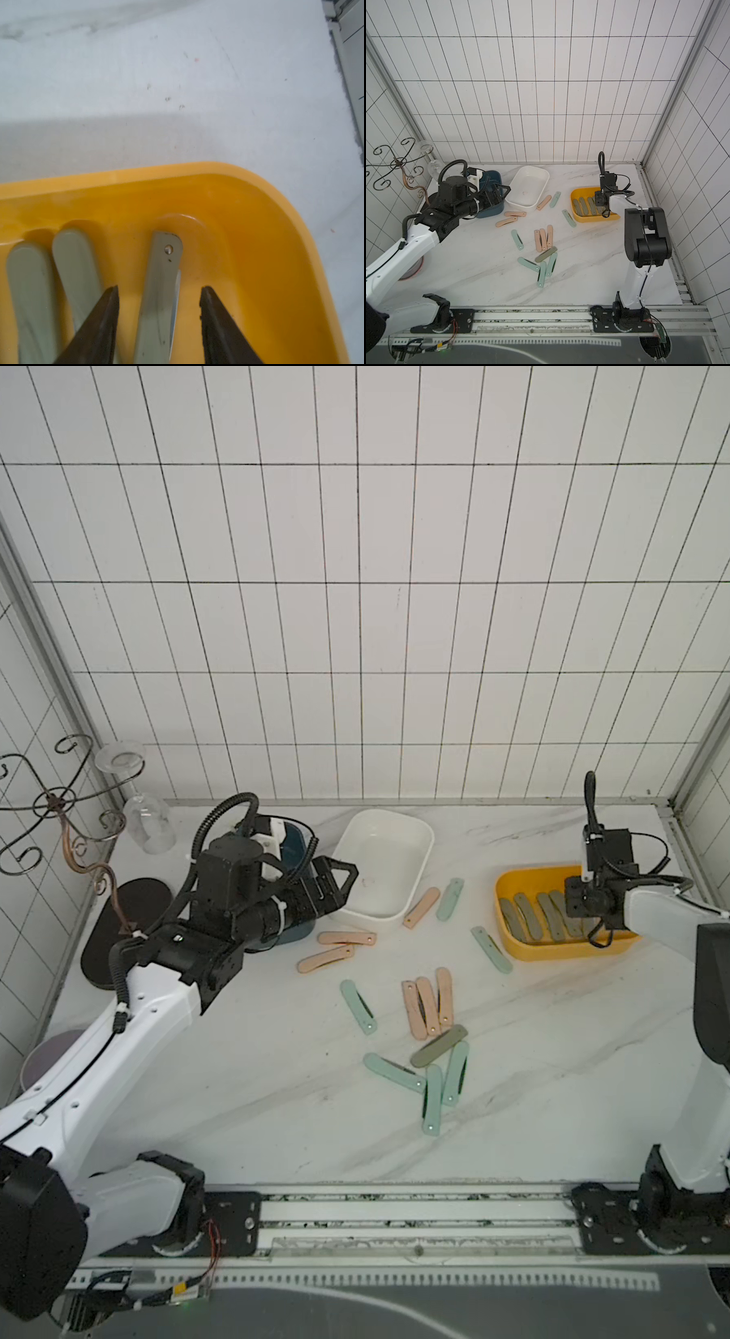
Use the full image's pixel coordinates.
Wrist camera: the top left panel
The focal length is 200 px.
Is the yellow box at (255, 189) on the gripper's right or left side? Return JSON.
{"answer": "right"}
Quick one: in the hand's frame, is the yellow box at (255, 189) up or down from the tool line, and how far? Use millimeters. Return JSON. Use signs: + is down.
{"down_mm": -42}
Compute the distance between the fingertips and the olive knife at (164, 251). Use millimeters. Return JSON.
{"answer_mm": 36}
